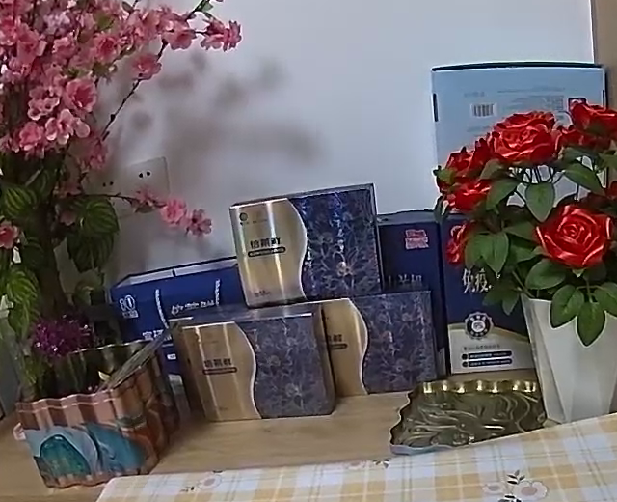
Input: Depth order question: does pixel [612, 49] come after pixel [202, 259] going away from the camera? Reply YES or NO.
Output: NO
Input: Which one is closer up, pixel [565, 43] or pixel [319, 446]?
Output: Pixel [319, 446], by the look of it.
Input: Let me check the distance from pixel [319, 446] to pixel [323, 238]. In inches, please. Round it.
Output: approx 12 inches
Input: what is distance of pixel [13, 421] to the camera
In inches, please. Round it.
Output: Close to 44 inches.
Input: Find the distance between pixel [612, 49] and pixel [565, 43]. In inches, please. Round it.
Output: I get 5 inches.
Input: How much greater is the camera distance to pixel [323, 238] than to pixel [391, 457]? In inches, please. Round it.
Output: by 6 inches
